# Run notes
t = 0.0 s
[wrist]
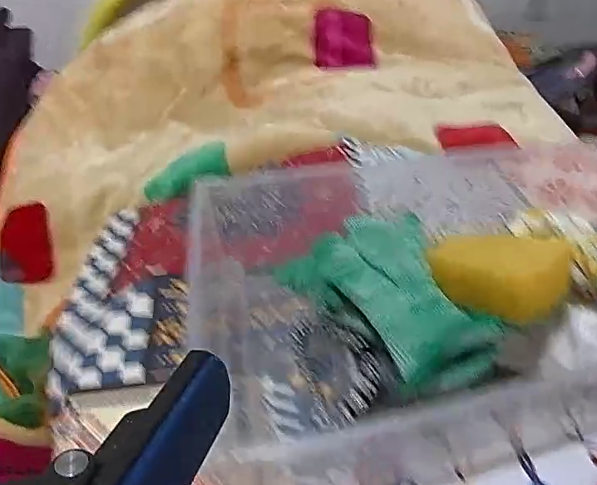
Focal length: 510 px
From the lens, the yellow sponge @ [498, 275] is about 205 mm away.
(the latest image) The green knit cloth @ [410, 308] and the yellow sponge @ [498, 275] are 40 mm apart.
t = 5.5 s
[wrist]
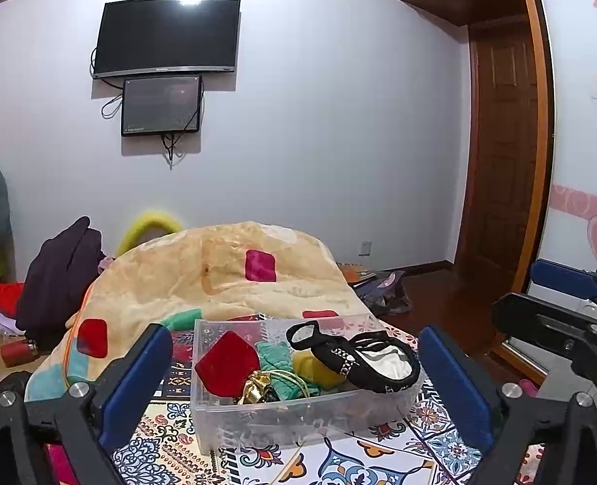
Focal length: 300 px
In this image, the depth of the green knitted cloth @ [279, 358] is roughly 326 mm.
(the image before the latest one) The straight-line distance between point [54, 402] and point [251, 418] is 135 mm.
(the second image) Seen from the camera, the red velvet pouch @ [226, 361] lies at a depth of 293 mm.
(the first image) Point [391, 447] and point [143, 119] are 533 mm apart.
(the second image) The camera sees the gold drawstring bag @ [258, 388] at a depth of 274 mm.
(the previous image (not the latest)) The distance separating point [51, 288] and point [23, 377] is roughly 114 mm.
